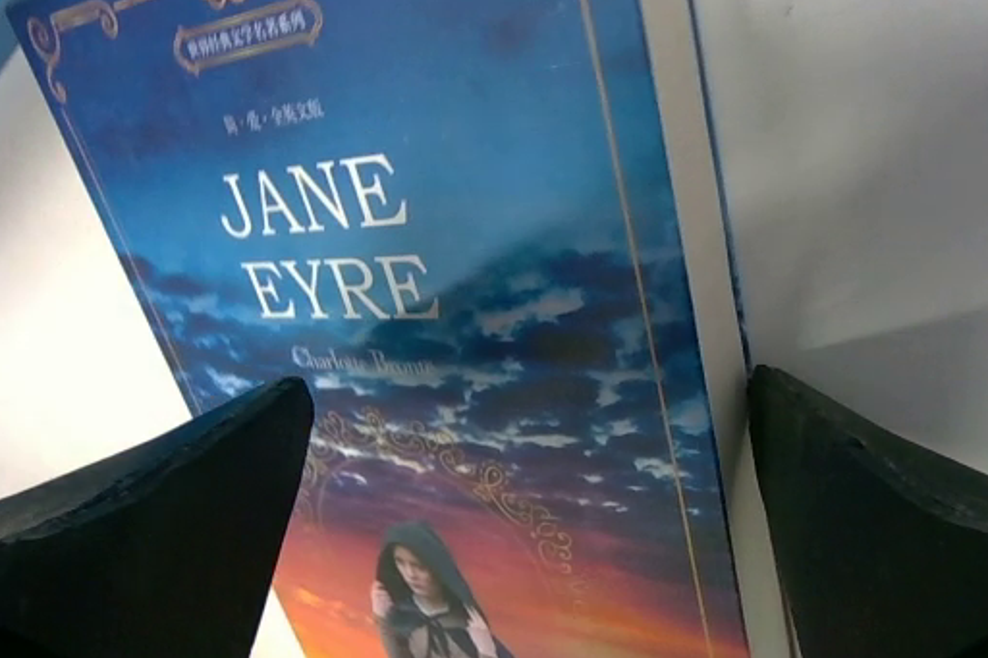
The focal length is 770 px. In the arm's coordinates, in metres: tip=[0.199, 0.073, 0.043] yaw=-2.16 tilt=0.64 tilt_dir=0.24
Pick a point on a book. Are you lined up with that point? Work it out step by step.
Book: at (359, 109)
Spot straight below the gripper: (526, 391)
Offset right in the image ≈ -0.023 m
Offset up in the image ≈ 0.056 m
Image right, in the arm's axes = (cos(yaw), sin(yaw)) = (cos(-2.16), sin(-2.16)) = (-0.556, -0.831)
Image up, in the arm's axes = (-sin(yaw), cos(yaw)) = (0.831, -0.556)
Move = offset right × image right + offset up × image up = -0.023 × (-0.556, -0.831) + 0.056 × (0.831, -0.556) = (0.059, -0.012) m
New position = tip + move = (0.199, 0.073) + (0.059, -0.012) = (0.258, 0.061) m
Length of the move = √(0.059² + (-0.012)²) = 0.060 m
Lined up (within 0.02 m)? 0.060 ≥ 0.02, so no
